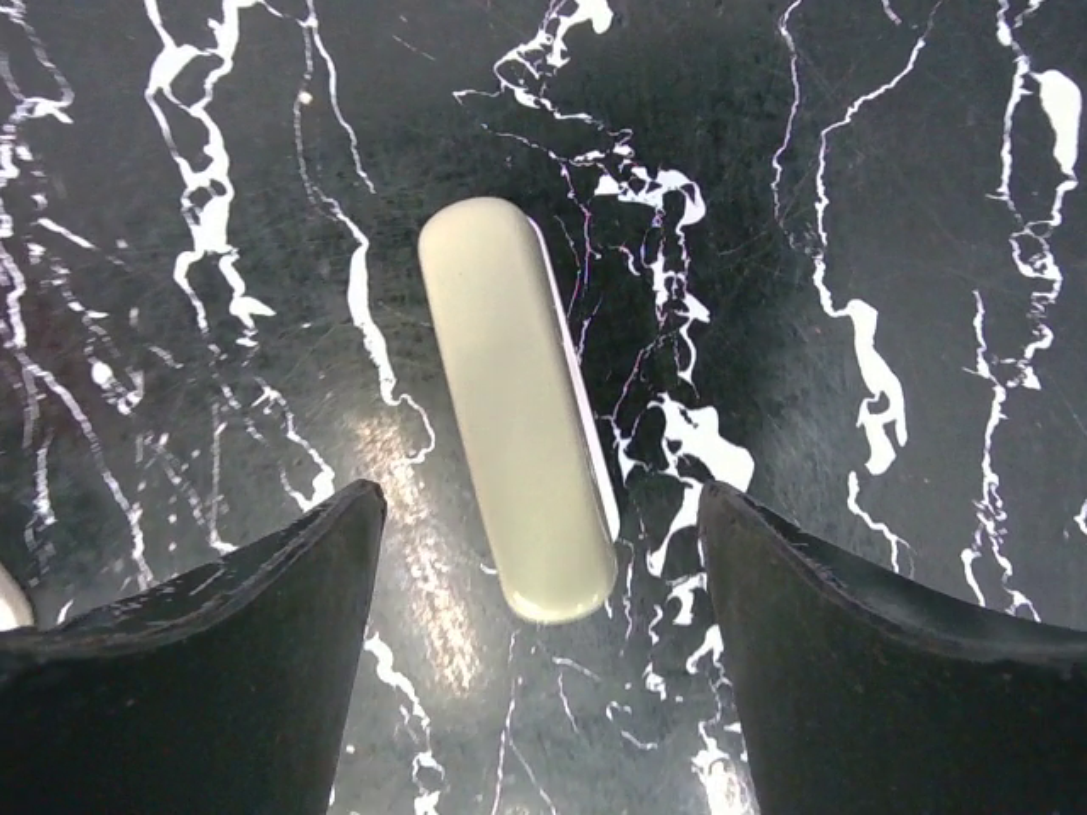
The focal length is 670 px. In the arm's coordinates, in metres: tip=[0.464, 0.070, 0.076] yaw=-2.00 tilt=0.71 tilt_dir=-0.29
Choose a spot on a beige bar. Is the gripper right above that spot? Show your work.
Beige bar: at (546, 493)
Spot straight below the gripper: (546, 492)
Offset right in the image ≈ 0.000 m
Offset up in the image ≈ 0.000 m
Image right, in the arm's axes = (cos(yaw), sin(yaw)) = (cos(-2.00), sin(-2.00)) = (-0.416, -0.909)
Image up, in the arm's axes = (-sin(yaw), cos(yaw)) = (0.909, -0.416)
Move = offset right * image right + offset up * image up = 0.000 * (-0.416, -0.909) + 0.000 * (0.909, -0.416) = (0.000, 0.000) m
Goal = tip + move = (0.464, 0.070) + (0.000, 0.000) = (0.464, 0.070) m
Length of the move = sqrt(0.000^2 + 0.000^2) = 0.000 m
Lined up (within 0.02 m)? 0.000 < 0.02, so yes
